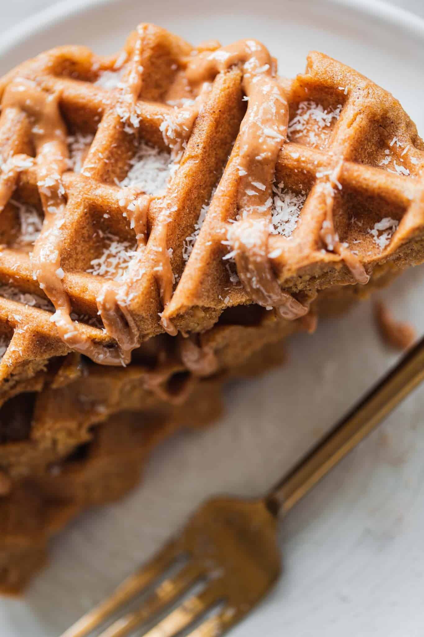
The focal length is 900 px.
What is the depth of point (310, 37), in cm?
24.8
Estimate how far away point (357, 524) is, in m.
0.258
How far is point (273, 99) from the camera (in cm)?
19.7
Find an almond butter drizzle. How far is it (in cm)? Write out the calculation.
Position in the image: (255, 164)
Edges: (241, 40), (268, 306)
Apparent size = √((268 - 241)² + (306 - 40)²) = 267 px
Real size ≈ 5.8 cm
Distance from the camera = focal length · real size / apparent size = 900 · 5.8 / 267 = 19.6 cm
